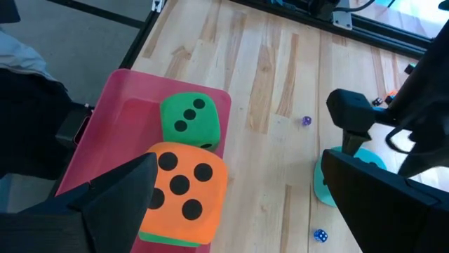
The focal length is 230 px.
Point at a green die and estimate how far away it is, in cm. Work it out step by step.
Pixel: (191, 121)
Endpoints: (161, 124), (219, 120)
Size in pixels = sqrt((219 - 161)^2 + (124 - 120)^2) = 58 px
Real size ≈ 7.8 cm
Distance = focal length * real size / size in pixels = 230 * 7.8 / 58 = 30.9 cm
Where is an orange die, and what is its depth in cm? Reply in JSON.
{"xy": [181, 193], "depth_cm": 19.3}
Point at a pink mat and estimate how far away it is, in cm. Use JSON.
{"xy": [120, 120], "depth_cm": 37.6}
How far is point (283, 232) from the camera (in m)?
0.349
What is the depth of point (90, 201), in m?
0.062
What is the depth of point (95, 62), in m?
1.324
